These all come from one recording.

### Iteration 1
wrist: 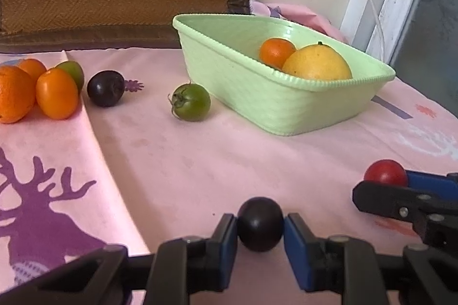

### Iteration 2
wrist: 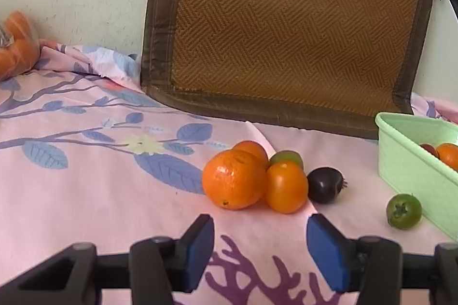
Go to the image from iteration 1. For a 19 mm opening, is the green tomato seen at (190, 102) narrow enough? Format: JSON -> {"value": false}
